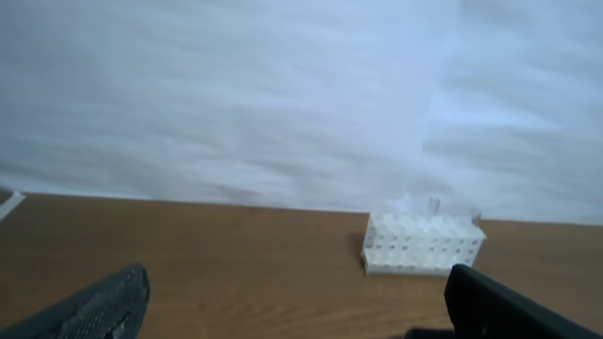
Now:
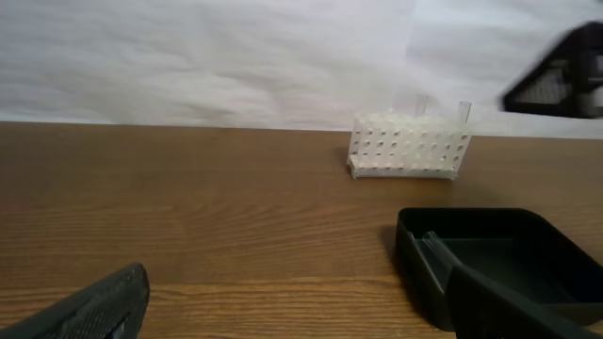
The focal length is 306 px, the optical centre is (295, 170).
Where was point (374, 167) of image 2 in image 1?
[387, 264]
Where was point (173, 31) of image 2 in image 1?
[209, 127]
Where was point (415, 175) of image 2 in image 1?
[427, 273]
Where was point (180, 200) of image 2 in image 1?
[205, 295]
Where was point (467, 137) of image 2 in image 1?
[478, 242]
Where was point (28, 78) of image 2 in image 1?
[83, 161]
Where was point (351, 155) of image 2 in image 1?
[366, 249]
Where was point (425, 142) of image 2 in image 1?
[436, 246]
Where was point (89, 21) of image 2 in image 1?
[138, 118]
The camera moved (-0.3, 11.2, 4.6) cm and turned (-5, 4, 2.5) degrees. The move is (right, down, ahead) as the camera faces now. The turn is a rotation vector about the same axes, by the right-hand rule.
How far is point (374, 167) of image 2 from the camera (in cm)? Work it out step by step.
Same point in image 1: (387, 264)
Lens distortion: small
Without the rotation = (387, 264) rotated by (5, -4, -2.5) degrees = (366, 231)
Parallax in y = 231 − 167 = 64 px
Pixels from centre = 231 − 170 = 61 px
Depth = (focal length × move down − pixels from centre × move ahead) ÷ parallax = (306 × 11.2 − 61 × 4.6) ÷ 64 = (3427.2 − 280.6) ÷ 64 = 3146.6 ÷ 64 = 49.2 cm
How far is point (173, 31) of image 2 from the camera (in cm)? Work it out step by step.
Same point in image 1: (209, 127)
Lens distortion: small
Without the rotation = (209, 127) rotated by (5, -4, -2.5) degrees = (181, 102)
Parallax in y = 102 − 31 = 71 px
Pixels from centre = 102 − 170 = -68 px
Depth = (focal length × move down − pixels from centre × move ahead) ÷ parallax = (306 × 11.2 − (-68) × 4.6) ÷ 71 = (3427.2 − (-312.8)) ÷ 71 = 3740 ÷ 71 = 52.7 cm
